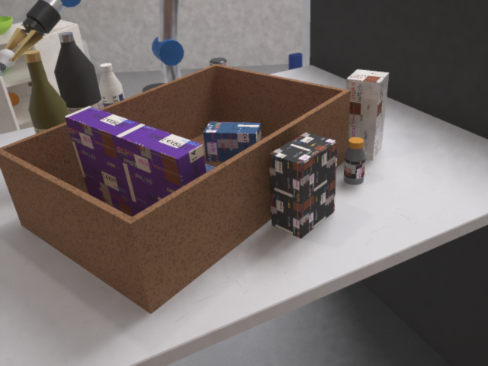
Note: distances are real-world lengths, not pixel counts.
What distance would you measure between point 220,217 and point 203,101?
0.532 metres

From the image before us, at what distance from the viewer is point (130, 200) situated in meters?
0.884

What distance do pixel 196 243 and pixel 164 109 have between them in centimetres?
48.6

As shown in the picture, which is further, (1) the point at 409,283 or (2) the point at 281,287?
(1) the point at 409,283

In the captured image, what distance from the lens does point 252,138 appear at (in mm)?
1079

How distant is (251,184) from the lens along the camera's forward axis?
2.718ft

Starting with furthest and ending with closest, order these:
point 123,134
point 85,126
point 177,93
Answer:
point 177,93 > point 85,126 > point 123,134

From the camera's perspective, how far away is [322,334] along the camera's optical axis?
5.419ft

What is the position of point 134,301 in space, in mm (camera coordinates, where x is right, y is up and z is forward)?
(-172, -187, 741)

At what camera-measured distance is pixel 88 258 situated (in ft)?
2.592

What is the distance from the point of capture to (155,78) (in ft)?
14.002

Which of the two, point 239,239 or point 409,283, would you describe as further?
point 409,283

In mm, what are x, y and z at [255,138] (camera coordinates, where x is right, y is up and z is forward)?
(27, 102, 1077)

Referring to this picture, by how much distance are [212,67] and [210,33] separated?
3232mm

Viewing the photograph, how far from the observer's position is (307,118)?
913 millimetres

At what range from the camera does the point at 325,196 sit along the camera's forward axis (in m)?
0.875

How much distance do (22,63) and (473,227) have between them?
7.019 ft
